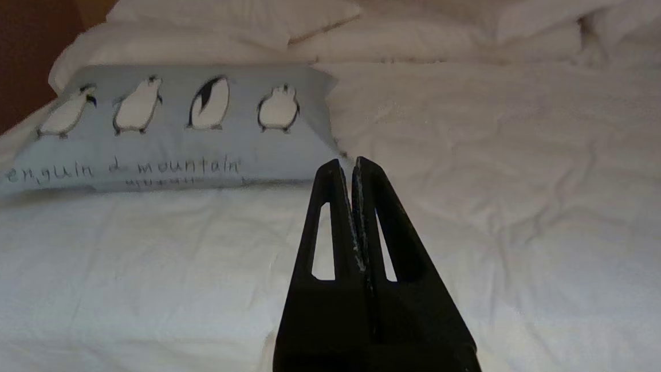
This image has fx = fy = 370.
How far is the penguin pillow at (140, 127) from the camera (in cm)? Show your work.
Actual size ≈ 45.8 cm
Edges: (35, 131), (329, 121)
Size in pixels = √((329 − 35)² + (131 − 121)²) = 294 px
Depth = focal length × actual size ÷ size in pixels = 370 × 45.8 ÷ 294 = 57.6 cm
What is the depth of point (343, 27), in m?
1.219
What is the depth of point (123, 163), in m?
0.560
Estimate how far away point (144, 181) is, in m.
0.580
